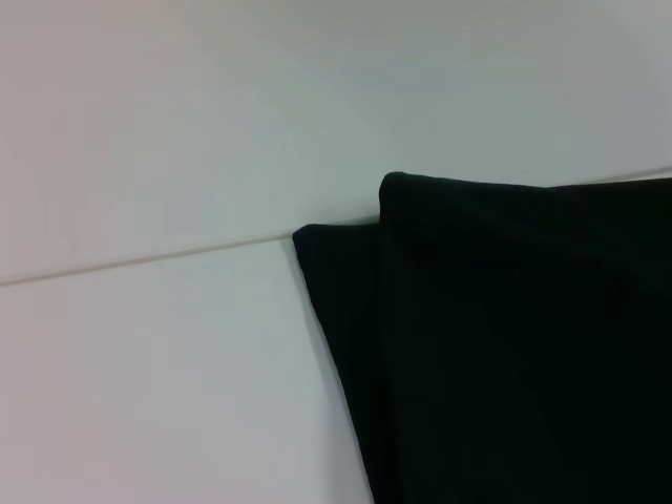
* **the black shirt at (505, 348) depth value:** 26.6 centimeters
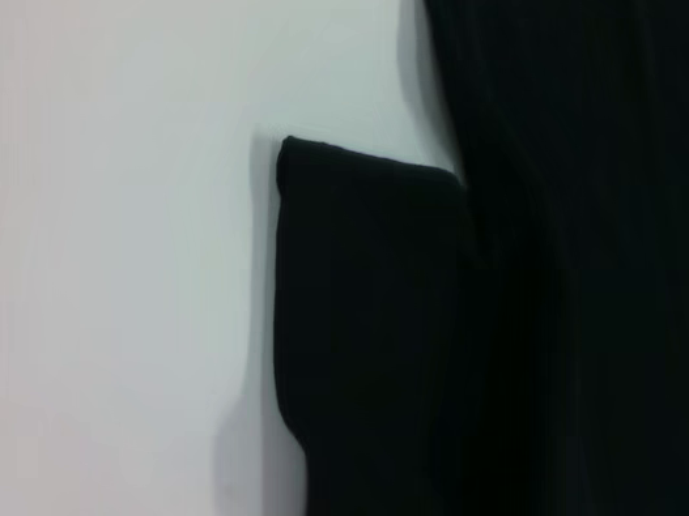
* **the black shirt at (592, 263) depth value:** 30.2 centimeters
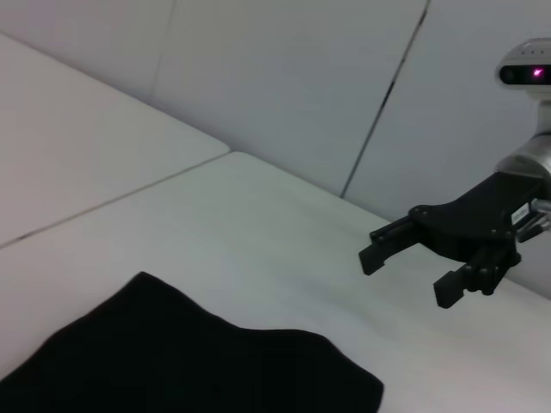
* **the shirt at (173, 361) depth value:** 37.9 centimeters
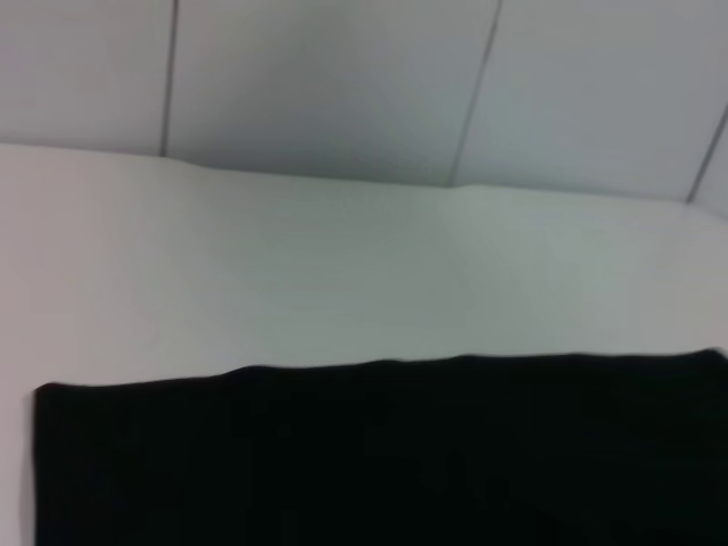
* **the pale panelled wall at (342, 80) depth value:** 78.8 centimeters
